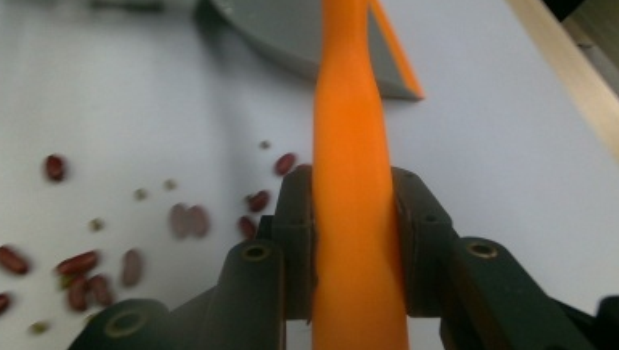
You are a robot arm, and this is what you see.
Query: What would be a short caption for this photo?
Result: Gripper holding an orange handle
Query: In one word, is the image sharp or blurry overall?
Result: Blurry
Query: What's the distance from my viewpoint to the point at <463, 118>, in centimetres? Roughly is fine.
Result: About 26 centimeters.
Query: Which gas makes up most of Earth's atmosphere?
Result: Nitrogen
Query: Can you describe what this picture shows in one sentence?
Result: A black gripper holds an orange handle above a pale surface scattered with dark red beans and smaller greenish ones, with a grey, orange-edged object nearby.
